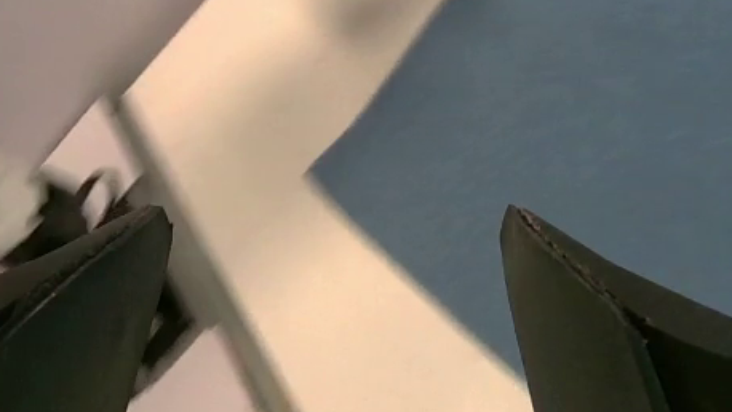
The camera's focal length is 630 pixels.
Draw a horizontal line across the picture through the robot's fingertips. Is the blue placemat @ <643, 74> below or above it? above
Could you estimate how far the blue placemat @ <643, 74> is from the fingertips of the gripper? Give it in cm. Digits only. 36.1
